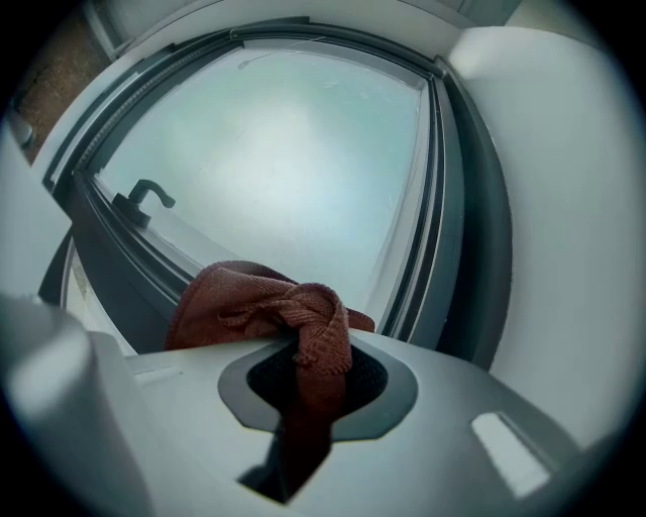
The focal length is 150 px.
### Let me know the depth of the cloth at (264, 303). Use millimeters. Answer in JSON.
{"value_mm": 68}

### Please compute the straight-line distance between the spot at (208, 311) and the cloth at (264, 303). Use millimeters. Answer in JSON.
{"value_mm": 30}

### Find the depth of the spot at (333, 263). Use millimeters. Answer in JSON.
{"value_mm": 187}

### The spot at (239, 122) vs the spot at (223, 277): is the first one nearer the camera? Answer in JSON.
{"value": false}

